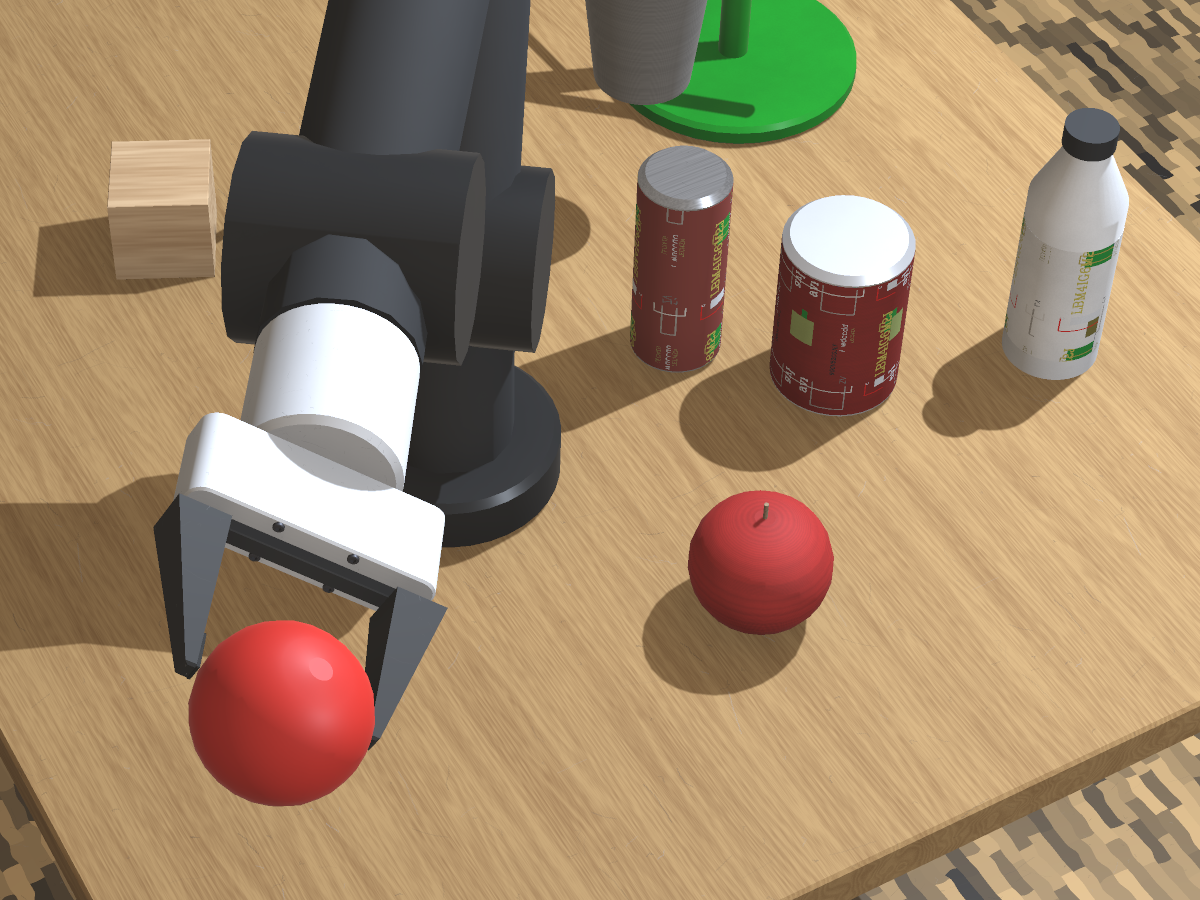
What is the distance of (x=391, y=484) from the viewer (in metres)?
1.215

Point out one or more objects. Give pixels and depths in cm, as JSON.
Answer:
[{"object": "bottle", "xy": [1067, 252], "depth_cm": 162.0}]

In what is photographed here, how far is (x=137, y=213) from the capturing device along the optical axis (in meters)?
1.692

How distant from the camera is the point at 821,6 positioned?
1.903m

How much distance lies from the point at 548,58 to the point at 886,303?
0.377 metres

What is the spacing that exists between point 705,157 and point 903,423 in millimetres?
193

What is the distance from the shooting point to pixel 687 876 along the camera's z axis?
144.6 centimetres

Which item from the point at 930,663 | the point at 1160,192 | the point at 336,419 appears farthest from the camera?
the point at 1160,192

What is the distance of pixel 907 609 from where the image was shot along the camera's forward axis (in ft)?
5.148

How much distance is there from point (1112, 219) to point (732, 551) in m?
0.297

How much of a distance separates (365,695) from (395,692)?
4.5cm

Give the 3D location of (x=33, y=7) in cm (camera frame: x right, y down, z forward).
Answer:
(-37.0, -28.9, 190.3)

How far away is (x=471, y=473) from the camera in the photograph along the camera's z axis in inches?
62.26

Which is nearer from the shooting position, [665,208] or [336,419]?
[336,419]

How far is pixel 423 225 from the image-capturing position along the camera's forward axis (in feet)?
4.145

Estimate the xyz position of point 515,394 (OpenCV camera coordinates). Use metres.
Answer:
(-0.047, -0.031, 1.623)

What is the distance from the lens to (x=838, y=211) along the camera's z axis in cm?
162.3
